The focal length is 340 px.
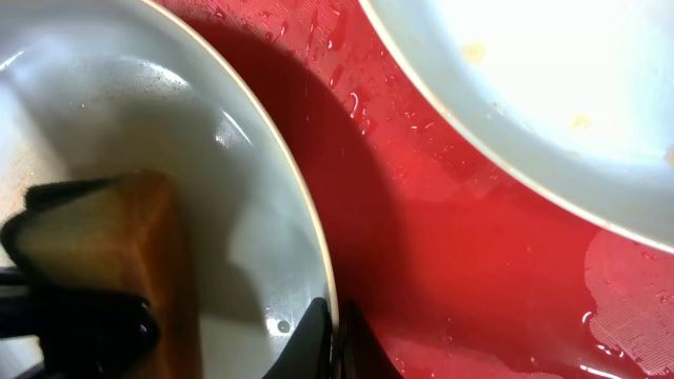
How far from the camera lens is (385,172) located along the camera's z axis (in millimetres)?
91

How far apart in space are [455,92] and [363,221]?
0.133 feet

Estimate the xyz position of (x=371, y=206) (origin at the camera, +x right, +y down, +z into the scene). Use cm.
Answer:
(1.0, 0.5, 9.3)

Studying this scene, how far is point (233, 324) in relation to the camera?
106 millimetres

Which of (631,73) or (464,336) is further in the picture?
(464,336)

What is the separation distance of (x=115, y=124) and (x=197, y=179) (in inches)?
1.31

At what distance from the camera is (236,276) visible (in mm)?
104

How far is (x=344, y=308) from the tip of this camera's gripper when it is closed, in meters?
0.012

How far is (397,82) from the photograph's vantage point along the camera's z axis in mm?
87

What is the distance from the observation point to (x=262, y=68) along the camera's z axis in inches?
3.78

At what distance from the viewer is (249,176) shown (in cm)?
9.7

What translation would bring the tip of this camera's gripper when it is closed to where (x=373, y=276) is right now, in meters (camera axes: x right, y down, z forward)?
(0.011, -0.010, 0.001)

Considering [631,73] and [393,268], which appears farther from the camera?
[393,268]

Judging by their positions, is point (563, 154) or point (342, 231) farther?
point (342, 231)

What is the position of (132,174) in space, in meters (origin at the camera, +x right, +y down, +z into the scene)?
(-0.060, -0.004, 0.100)

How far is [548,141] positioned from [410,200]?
34mm

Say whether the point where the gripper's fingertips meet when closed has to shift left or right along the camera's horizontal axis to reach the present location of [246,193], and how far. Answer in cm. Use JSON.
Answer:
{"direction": "left", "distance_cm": 2.5}

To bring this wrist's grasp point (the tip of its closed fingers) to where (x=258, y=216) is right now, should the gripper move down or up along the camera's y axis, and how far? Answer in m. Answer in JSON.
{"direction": "up", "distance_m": 0.027}

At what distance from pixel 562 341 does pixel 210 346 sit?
10.1cm

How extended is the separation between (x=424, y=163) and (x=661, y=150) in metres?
0.049

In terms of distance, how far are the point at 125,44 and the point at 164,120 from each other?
0.080 feet

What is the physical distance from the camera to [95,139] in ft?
0.360

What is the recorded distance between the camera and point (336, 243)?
0.098m

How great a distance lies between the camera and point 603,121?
74mm

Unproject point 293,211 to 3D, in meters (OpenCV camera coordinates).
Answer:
(-0.011, 0.006, 0.095)
